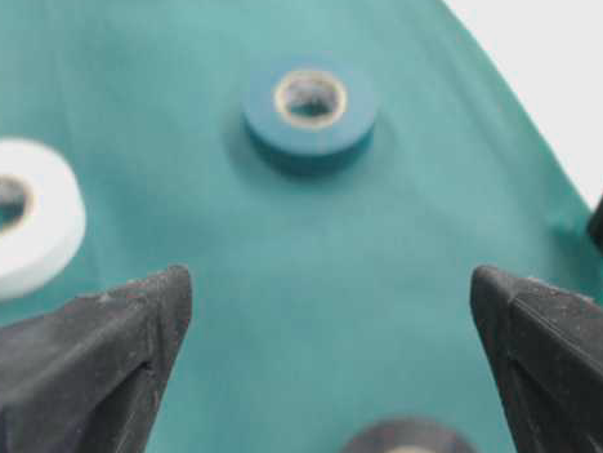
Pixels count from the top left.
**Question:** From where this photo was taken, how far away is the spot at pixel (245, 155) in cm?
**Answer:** 43.4 cm

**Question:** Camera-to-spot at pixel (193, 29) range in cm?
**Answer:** 48.9 cm

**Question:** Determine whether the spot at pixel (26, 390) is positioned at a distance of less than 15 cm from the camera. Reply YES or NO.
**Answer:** YES

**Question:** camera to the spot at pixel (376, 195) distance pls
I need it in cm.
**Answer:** 42.0 cm

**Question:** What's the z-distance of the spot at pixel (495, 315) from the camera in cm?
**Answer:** 14.6 cm

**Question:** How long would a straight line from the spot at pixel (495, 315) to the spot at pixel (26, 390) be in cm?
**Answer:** 8.3 cm

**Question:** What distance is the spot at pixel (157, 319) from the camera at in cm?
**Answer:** 14.6 cm

